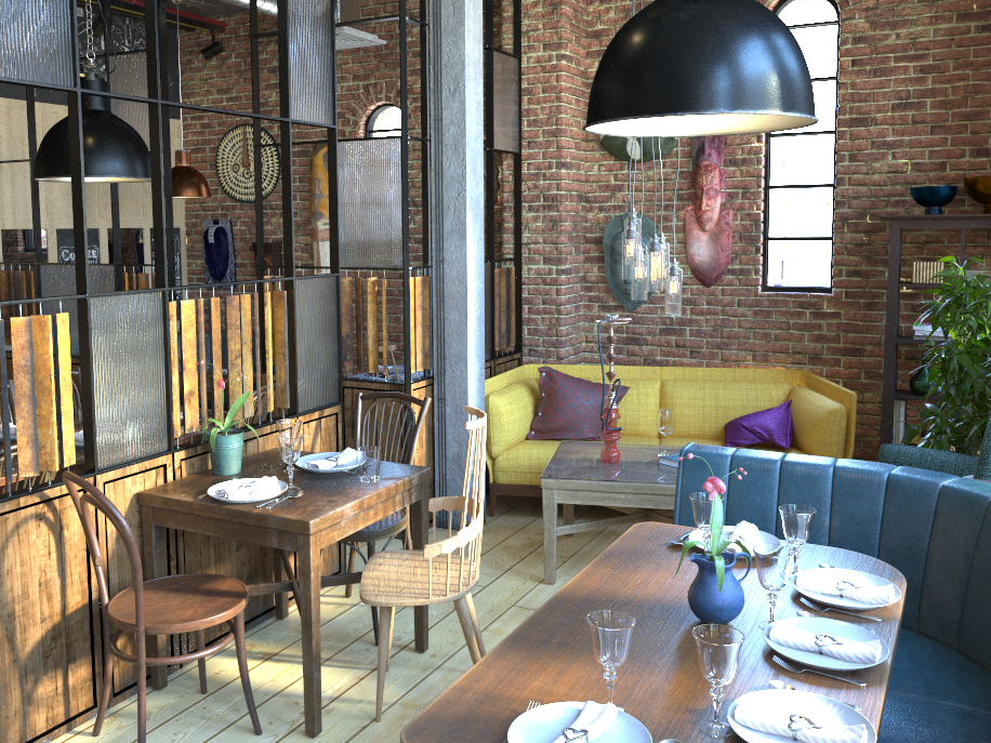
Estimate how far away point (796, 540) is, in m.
2.58
